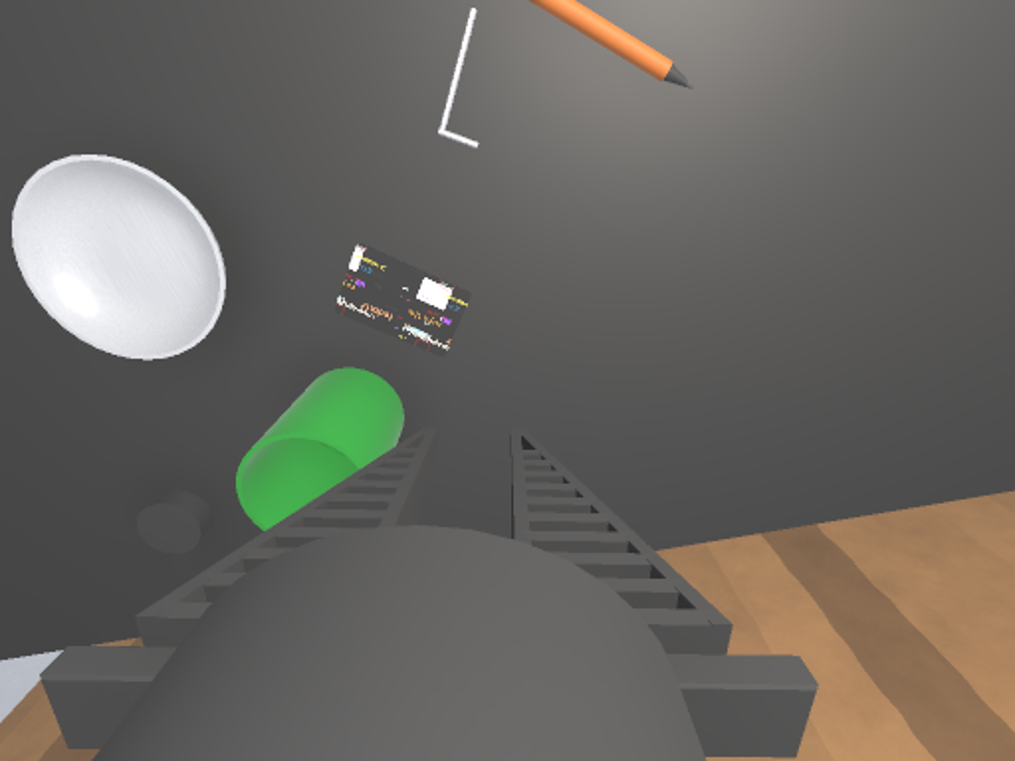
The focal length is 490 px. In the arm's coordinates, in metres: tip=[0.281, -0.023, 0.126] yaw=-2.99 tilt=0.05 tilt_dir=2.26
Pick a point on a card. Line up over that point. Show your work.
Card: pixel (401, 300)
Spot straight below the gripper: (484, 305)
Gap right in the image ≈ -0.060 m
Gap up in the image ≈ 0.003 m
Image right, in the arm's axes = (cos(yaw), sin(yaw)) = (cos(-2.99), sin(-2.99)) = (-0.989, -0.151)
Image up, in the arm's axes = (-sin(yaw), cos(yaw)) = (0.151, -0.989)
Move = gap right · image right + gap up · image up = -0.060 · (-0.989, -0.151) + 0.003 · (0.151, -0.989) = (0.060, 0.006) m
Target = tip + move = (0.281, -0.023) + (0.060, 0.006) = (0.341, -0.017) m
Distance to move = √(0.060² + 0.006²) = 0.060 m
Lined up before moving (within 0.02 m)? 0.060 ≥ 0.02, so no
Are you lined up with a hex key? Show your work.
Hex key: pixel (454, 82)
Spot straight below the gripper: (484, 305)
Gap right in the image ≈ -0.019 m
Gap up in the image ≈ 0.139 m
Image right, in the arm's axes = (cos(yaw), sin(yaw)) = (cos(-2.99), sin(-2.99)) = (-0.989, -0.151)
Image up, in the arm's axes = (-sin(yaw), cos(yaw)) = (0.151, -0.989)
Move = gap right · image right + gap up · image up = -0.019 · (-0.989, -0.151) + 0.139 · (0.151, -0.989) = (0.040, -0.135) m
Target = tip + move = (0.281, -0.023) + (0.040, -0.135) = (0.321, -0.158) m
Distance to move = √(0.040² + (-0.135)²) = 0.141 m
Lined up (within 0.02 m)? 0.141 ≥ 0.02, so no
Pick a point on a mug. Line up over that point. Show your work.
Mug: pixel (310, 466)
Spot straight below the gripper: (484, 305)
Gap right in the image ≈ -0.129 m
Gap up in the image ≈ -0.115 m
Image right, in the arm's axes = (cos(yaw), sin(yaw)) = (cos(-2.99), sin(-2.99)) = (-0.989, -0.151)
Image up, in the arm's axes = (-sin(yaw), cos(yaw)) = (0.151, -0.989)
Move = gap right · image right + gap up · image up = -0.129 · (-0.989, -0.151) + (-0.115) · (0.151, -0.989) = (0.110, 0.133) m
Target = tip + move = (0.281, -0.023) + (0.110, 0.133) = (0.391, 0.110) m
Distance to move = √(0.110² + 0.133²) = 0.173 m
Lined up before moving (within 0.02 m)? 0.173 ≥ 0.02, so no
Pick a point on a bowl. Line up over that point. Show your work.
Bowl: pixel (117, 256)
Spot straight below the gripper: (484, 305)
Gap right in the image ≈ -0.250 m
Gap up in the image ≈ 0.031 m
Image right, in the arm's axes = (cos(yaw), sin(yaw)) = (cos(-2.99), sin(-2.99)) = (-0.989, -0.151)
Image up, in the arm's axes = (-sin(yaw), cos(yaw)) = (0.151, -0.989)
Move = gap right · image right + gap up · image up = -0.250 · (-0.989, -0.151) + 0.031 · (0.151, -0.989) = (0.252, 0.007) m
Target = tip + move = (0.281, -0.023) + (0.252, 0.007) = (0.533, -0.016) m
Distance to move = √(0.252² + 0.007²) = 0.252 m
Lined up before moving (within 0.02 m)? 0.252 ≥ 0.02, so no
